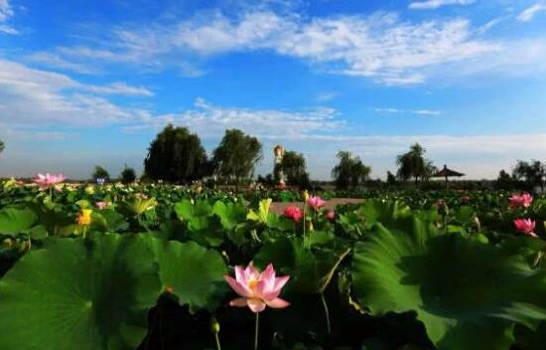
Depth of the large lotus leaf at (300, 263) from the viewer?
13.1 feet

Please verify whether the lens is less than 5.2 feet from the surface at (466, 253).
No

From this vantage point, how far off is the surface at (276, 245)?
13.1 feet

